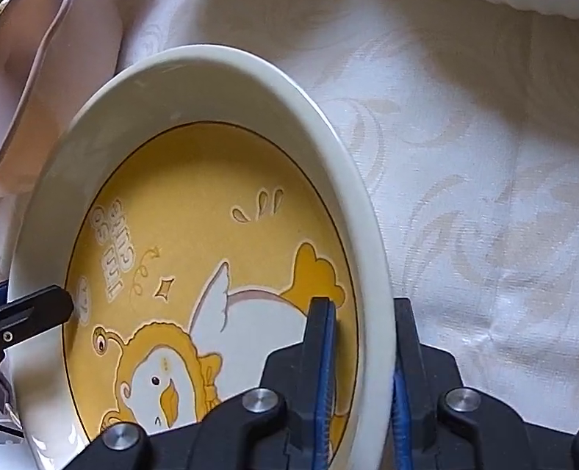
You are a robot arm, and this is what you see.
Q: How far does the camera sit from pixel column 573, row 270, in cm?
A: 9 cm.
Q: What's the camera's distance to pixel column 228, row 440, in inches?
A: 3 in or so.
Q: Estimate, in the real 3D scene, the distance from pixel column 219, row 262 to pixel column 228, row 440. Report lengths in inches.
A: Estimated: 3 in.
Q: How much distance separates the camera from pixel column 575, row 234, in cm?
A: It's about 9 cm away.
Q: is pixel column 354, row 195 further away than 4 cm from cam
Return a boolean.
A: true
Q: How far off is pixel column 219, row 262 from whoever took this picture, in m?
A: Approximately 0.16 m.
